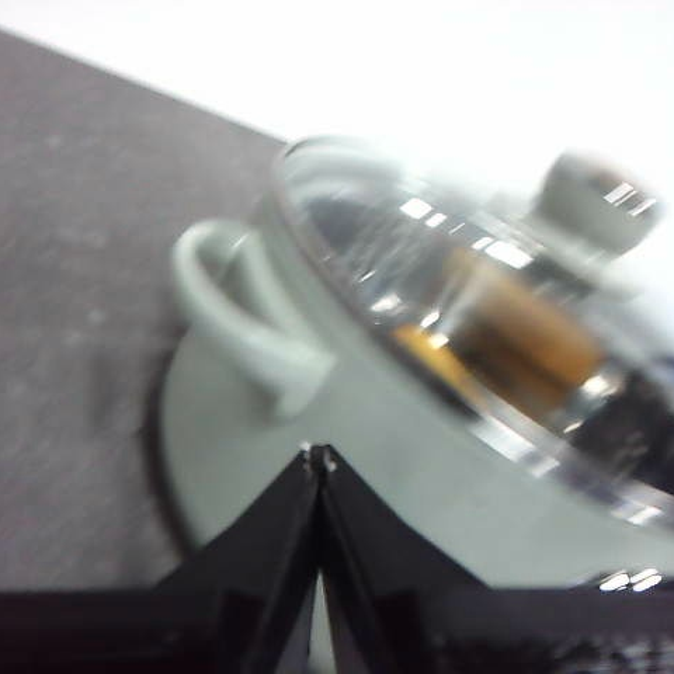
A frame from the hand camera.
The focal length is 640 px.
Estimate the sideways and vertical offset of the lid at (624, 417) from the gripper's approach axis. Right by 157mm / down by 82mm
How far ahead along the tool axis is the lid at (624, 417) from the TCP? 179mm
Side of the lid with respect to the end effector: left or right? Right
